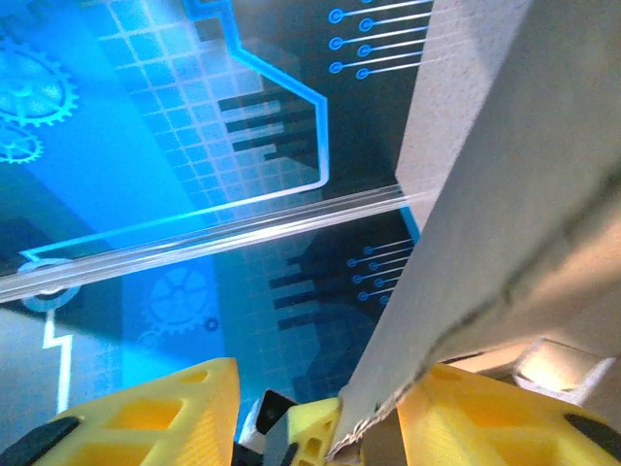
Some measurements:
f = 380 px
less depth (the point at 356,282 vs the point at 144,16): the point at 144,16
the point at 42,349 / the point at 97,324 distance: 106 millimeters
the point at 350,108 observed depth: 593 millimeters
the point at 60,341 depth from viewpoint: 720 millimeters
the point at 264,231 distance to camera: 785 millimeters
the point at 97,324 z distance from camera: 733 millimeters
